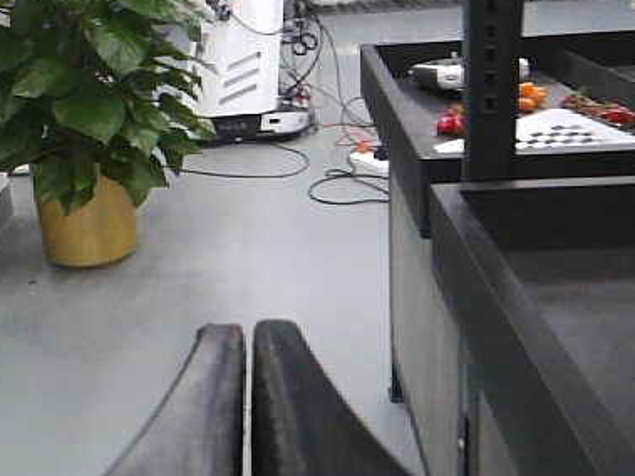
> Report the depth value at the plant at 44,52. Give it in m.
around 2.1 m
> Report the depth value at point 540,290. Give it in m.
around 0.8 m
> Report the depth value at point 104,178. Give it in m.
around 2.3 m
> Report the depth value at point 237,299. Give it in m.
around 2.3 m
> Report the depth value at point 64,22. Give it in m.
around 2.2 m
